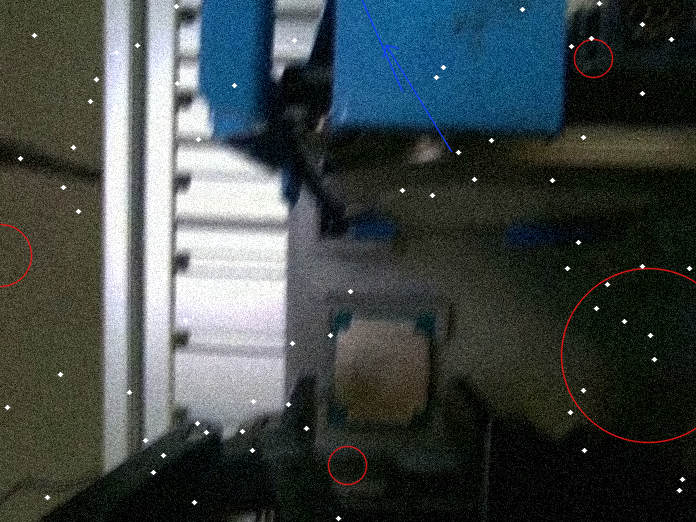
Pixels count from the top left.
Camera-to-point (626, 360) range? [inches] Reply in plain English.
Approximately 6.6 in.
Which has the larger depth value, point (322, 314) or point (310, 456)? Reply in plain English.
Farther: point (322, 314)
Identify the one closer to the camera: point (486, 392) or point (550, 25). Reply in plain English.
The nearer one is point (550, 25).
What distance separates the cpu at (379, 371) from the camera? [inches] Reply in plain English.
Somewhere near 7.4 in.
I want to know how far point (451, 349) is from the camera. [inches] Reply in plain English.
It's about 7.9 in away.
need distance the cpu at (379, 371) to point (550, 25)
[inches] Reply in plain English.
roughly 6.3 in
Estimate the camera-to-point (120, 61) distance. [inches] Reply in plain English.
8.0 in or so.
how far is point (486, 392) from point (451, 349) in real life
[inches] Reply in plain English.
approx 1.0 in
